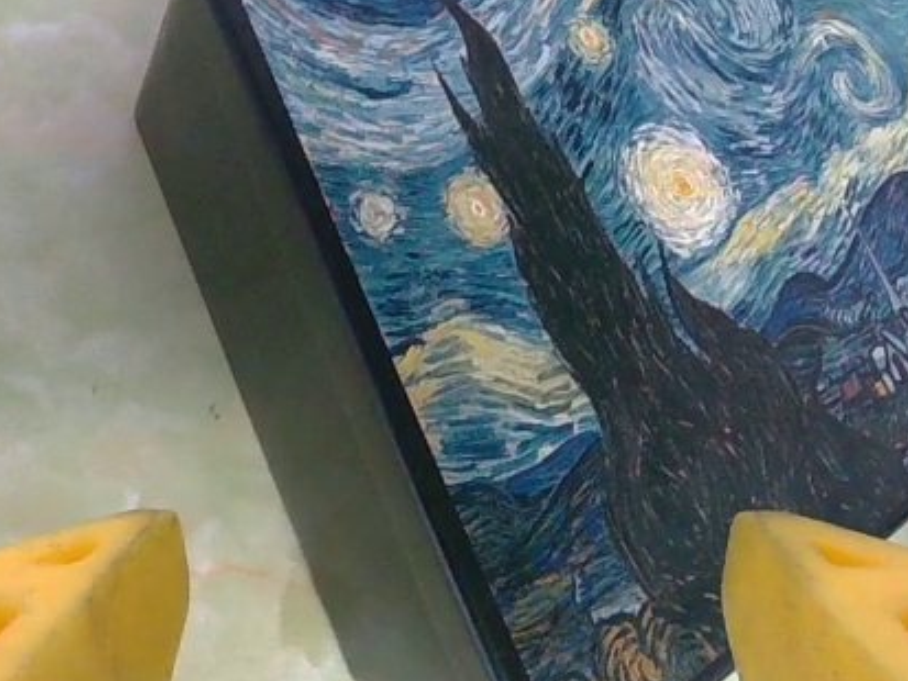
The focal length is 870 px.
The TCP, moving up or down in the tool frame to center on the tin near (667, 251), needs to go 0.02 m down.
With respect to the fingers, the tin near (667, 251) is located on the right.
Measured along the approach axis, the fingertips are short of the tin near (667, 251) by 0.09 m.
